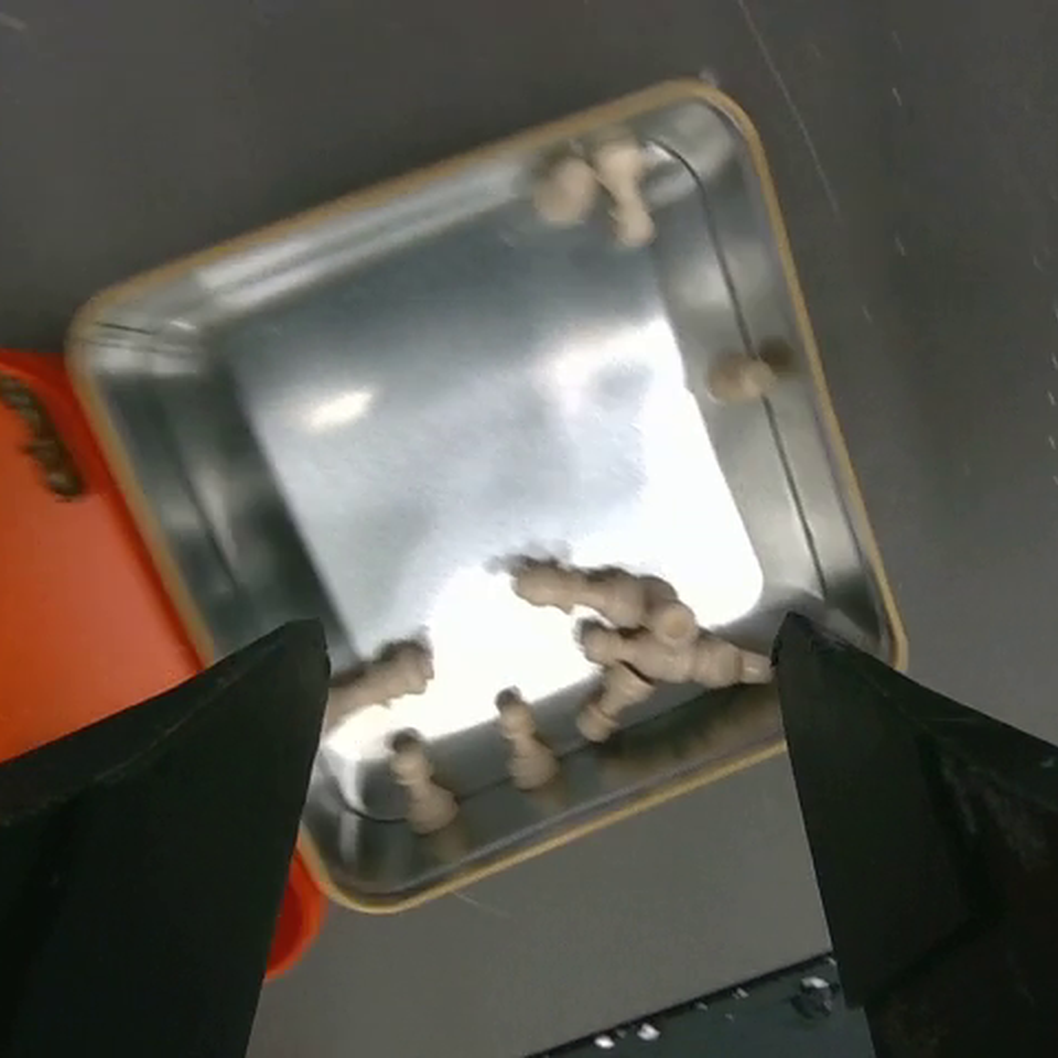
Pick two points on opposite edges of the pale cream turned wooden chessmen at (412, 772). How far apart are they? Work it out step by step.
Actual size ≈ 3.3 cm
Endpoints: (394, 736), (440, 827)
Size in pixels = sqrt((440 - 394)^2 + (827 - 736)^2) = 102 px
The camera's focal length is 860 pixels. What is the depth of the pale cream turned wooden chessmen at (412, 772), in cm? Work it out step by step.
Depth = focal length * actual size / size in pixels = 860 * 3.3 / 102 = 27.8 cm
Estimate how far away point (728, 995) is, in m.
0.327
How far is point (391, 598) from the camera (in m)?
0.281
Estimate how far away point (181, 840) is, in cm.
9.2
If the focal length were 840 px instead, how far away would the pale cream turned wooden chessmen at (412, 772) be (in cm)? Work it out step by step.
Depth = focal length * actual size / size in pixels = 840 * 3.3 / 102 = 27.2 cm
